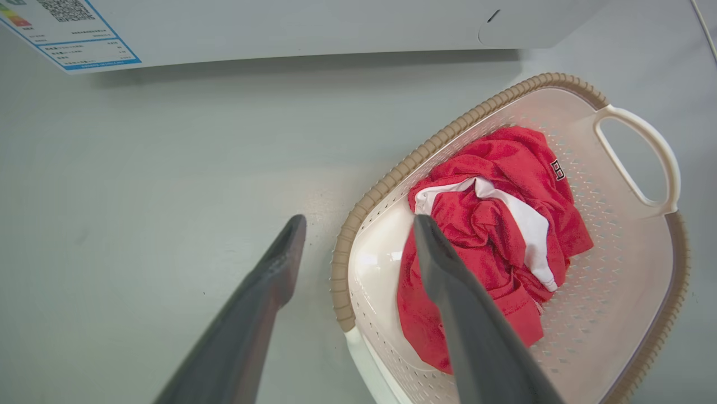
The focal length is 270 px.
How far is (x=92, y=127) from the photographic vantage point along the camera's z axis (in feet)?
0.83

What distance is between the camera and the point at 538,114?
24.5cm

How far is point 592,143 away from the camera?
0.24 meters

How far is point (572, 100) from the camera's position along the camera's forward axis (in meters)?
0.23
